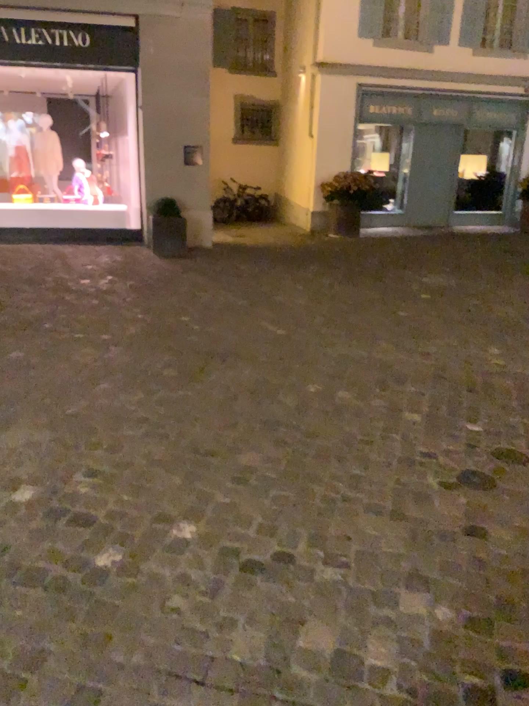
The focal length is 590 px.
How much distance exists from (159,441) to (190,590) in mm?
1063

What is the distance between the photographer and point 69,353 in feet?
13.8

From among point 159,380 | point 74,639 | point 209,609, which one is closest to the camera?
point 74,639

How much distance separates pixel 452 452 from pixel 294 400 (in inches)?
38.6

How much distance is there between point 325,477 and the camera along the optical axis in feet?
8.80

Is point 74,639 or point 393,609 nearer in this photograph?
point 74,639

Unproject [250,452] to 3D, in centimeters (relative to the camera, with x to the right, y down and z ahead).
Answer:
(-6, 52, 289)

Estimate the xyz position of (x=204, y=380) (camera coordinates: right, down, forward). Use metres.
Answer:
(-0.38, 0.23, 3.78)

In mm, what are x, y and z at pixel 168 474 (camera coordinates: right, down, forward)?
(-430, 582, 2664)

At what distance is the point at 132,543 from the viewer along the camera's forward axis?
7.25 feet

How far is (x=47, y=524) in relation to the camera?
2295 millimetres

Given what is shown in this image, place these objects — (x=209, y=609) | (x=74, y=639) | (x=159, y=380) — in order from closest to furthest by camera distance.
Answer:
(x=74, y=639) → (x=209, y=609) → (x=159, y=380)

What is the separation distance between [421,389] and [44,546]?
242 cm

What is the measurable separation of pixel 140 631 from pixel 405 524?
1.09 metres

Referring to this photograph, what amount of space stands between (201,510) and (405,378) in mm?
1957

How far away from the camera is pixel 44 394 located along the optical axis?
349 centimetres

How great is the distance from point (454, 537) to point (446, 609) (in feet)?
1.29

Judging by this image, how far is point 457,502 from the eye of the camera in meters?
2.50

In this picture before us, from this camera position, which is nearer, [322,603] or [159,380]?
[322,603]

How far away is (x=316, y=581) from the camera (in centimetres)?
204

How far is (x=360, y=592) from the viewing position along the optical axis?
1.99 m

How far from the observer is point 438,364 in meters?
4.16
